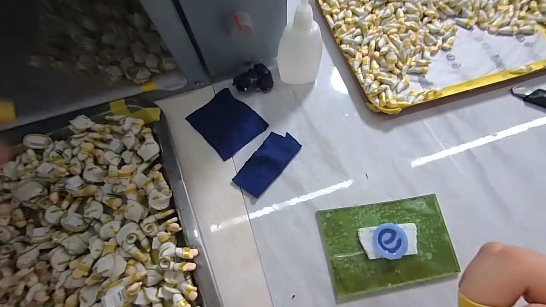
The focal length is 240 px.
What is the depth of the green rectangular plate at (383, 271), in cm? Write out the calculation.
Opposite edges: (324, 255), (447, 228)
Actual size ≈ 10.5 cm
Size in pixels = sqrt((447 - 324)^2 + (255 - 228)^2) = 126 px
Distance = focal length * actual size / size in pixels = 240 * 10.5 / 126 = 20.0 cm
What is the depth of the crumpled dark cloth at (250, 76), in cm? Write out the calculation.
Opposite edges: (233, 79), (272, 79)
Actual size ≈ 4.3 cm
Size in pixels = 272 - 233 = 39 px
Distance = focal length * actual size / size in pixels = 240 * 4.3 / 39 = 26.5 cm
